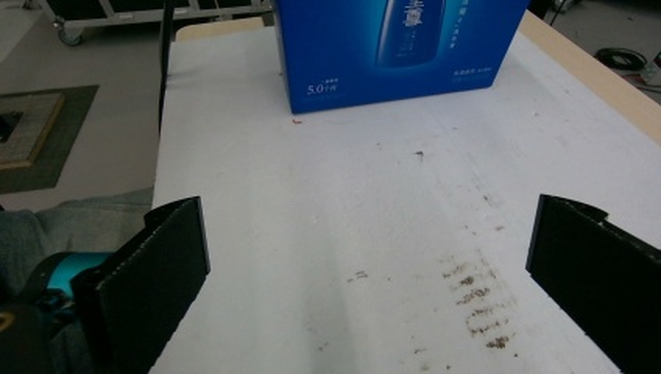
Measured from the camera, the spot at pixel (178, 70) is 44.1 centimetres away.
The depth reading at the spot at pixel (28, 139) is 127.8 centimetres.
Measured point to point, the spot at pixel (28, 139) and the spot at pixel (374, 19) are 153.0 centimetres apart.
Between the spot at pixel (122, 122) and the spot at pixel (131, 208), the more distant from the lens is the spot at pixel (122, 122).
